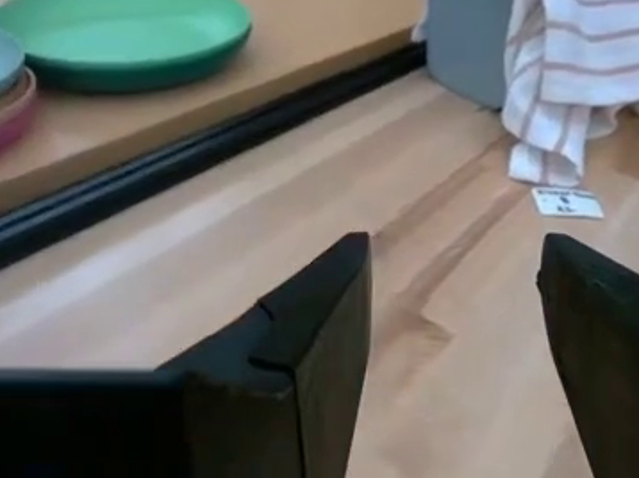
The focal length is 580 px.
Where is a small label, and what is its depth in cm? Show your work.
Pixel: (563, 202)
Edges: (534, 201), (598, 204)
Apparent span = sqrt((598 - 534)^2 + (204 - 201)^2) = 64 px
Real span: about 5.0 cm
Distance from the camera = focal length * real span / apparent span = 580 * 5.0 / 64 = 45.3 cm
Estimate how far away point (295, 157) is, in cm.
46.1
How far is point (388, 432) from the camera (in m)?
0.267
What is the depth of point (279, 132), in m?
0.486
